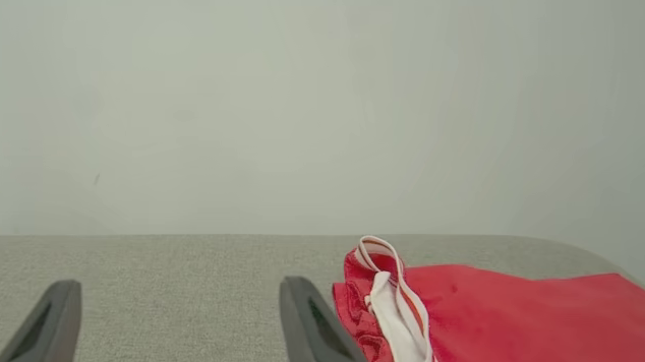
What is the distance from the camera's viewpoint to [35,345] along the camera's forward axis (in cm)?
7.7

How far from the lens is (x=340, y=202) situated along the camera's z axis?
640 mm

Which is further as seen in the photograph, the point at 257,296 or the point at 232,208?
the point at 232,208

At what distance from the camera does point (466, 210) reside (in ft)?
2.186

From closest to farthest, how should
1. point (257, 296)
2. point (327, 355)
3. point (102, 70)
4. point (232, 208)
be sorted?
point (327, 355) → point (257, 296) → point (102, 70) → point (232, 208)

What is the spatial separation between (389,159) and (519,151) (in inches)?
5.73

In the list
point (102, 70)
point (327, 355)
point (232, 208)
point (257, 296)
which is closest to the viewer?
point (327, 355)

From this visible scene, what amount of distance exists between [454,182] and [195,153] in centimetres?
30.7

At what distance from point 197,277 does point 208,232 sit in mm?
274

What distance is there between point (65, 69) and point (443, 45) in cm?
41.1

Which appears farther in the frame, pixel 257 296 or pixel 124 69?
pixel 124 69

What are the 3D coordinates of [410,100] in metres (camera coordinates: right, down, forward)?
(0.092, -0.086, 0.619)

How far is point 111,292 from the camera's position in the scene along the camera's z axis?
0.325m

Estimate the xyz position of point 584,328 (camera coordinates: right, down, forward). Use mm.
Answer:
(137, 79, 291)

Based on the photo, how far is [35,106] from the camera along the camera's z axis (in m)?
0.552

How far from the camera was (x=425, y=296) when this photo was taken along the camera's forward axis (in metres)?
0.313

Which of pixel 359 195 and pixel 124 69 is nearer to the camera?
pixel 124 69

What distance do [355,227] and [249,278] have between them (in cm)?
30.2

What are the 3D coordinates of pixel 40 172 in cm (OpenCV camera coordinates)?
(-34.3, -1.9, 57.2)

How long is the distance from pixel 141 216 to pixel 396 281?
1.283ft

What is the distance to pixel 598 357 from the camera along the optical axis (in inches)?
10.73

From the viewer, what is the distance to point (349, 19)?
0.586 meters

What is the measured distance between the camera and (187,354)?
0.269m
